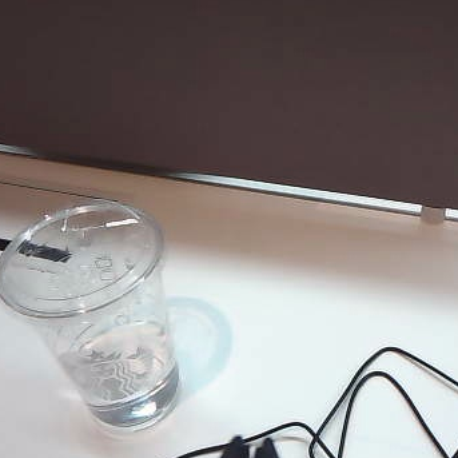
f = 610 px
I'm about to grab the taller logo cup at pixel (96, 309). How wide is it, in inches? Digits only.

3.1

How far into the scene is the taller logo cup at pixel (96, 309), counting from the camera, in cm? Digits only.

33.2

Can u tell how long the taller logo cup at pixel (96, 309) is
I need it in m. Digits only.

0.153

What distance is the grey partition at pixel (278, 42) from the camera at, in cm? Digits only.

47.4

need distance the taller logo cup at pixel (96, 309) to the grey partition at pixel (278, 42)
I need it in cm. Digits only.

25.4

